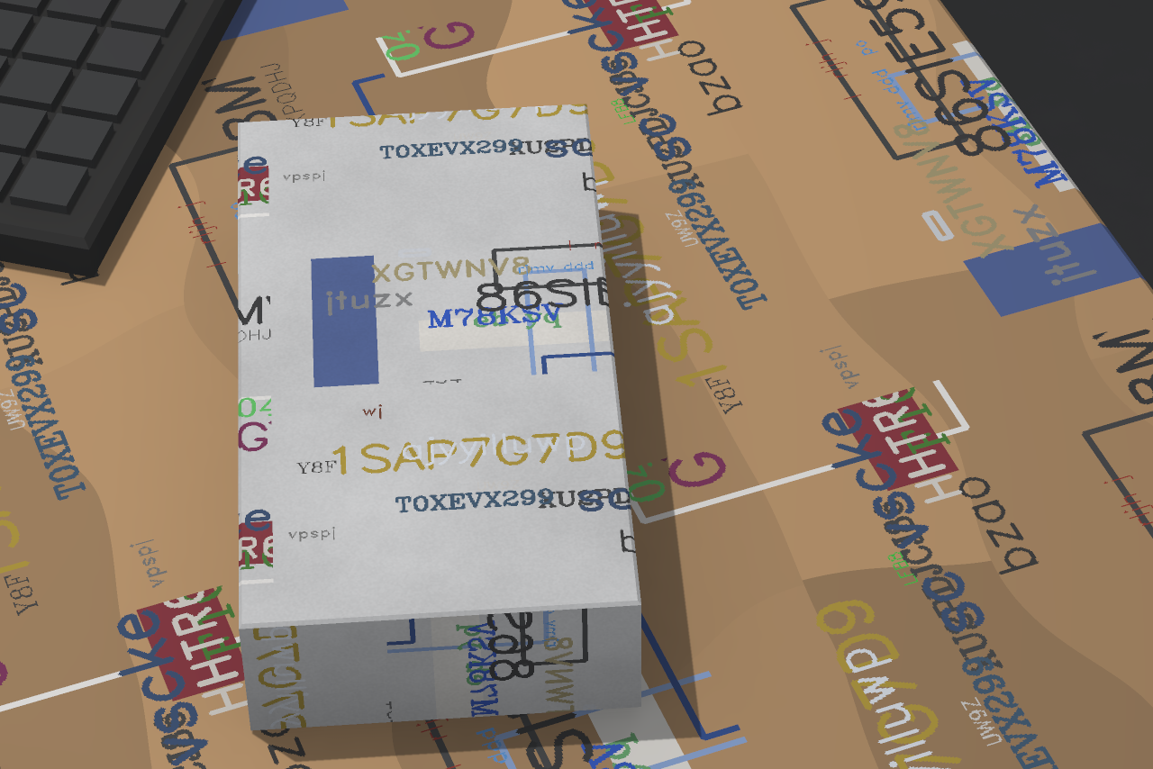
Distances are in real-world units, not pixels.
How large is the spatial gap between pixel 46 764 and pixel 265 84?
0.25m

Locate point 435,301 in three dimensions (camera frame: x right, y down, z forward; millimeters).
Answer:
(-35, -21, 891)

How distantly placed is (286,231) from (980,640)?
203 millimetres

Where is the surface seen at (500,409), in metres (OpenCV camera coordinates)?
(-0.018, 0.006, 0.863)

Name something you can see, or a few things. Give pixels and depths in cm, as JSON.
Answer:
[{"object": "box", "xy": [429, 422], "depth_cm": 86.1}]

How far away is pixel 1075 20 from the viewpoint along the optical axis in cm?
234.1

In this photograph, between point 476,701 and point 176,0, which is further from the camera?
point 176,0

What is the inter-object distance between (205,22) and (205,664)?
0.23 meters

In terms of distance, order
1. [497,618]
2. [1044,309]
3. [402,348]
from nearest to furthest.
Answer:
[497,618] < [402,348] < [1044,309]

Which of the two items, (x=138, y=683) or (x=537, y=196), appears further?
(x=537, y=196)

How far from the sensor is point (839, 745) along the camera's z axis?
0.84 m

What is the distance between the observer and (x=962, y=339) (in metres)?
0.93

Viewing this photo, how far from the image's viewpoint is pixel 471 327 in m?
0.88

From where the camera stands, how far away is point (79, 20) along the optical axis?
100.7cm

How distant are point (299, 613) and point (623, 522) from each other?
7.9cm

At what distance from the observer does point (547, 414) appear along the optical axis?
86.2 centimetres

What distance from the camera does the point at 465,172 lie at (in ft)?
3.03

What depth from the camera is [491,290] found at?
2.931 ft
